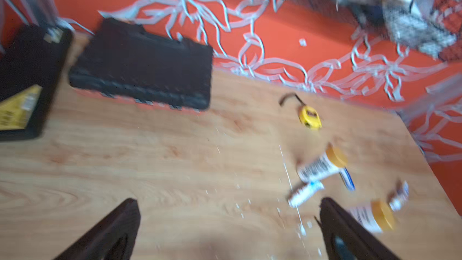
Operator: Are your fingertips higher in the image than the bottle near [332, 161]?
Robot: no
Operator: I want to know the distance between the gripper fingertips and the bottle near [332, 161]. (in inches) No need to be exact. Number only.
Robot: 13
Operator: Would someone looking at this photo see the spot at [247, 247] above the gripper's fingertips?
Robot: no
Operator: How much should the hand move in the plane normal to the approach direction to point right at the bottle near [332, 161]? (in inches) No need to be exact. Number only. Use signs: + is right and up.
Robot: (8, -6)
